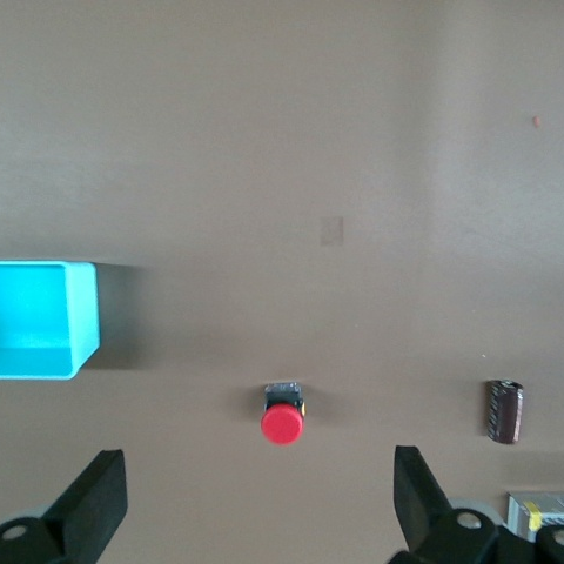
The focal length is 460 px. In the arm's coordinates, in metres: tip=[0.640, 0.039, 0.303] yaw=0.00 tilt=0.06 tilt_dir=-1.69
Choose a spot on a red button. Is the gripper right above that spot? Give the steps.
Red button: at (281, 420)
Spot straight below the gripper: (284, 301)
Gap right in the image ≈ -0.003 m
Gap up in the image ≈ -0.096 m
Image right, in the arm's axes = (cos(yaw), sin(yaw)) = (cos(0.00), sin(0.00)) = (1.000, 0.000)
Image up, in the arm's axes = (-sin(yaw), cos(yaw)) = (0.000, 1.000)
Move = gap right × image right + gap up × image up = -0.003 × (1.000, 0.000) + (-0.096) × (0.000, 1.000) = (-0.003, -0.096) m
Goal = tip + move = (0.640, 0.039) + (-0.003, -0.096) = (0.637, -0.057) m
Length of the move = √((-0.003)² + (-0.096)²) = 0.096 m
Lined up (within 0.02 m)? 0.096 ≥ 0.02, so no
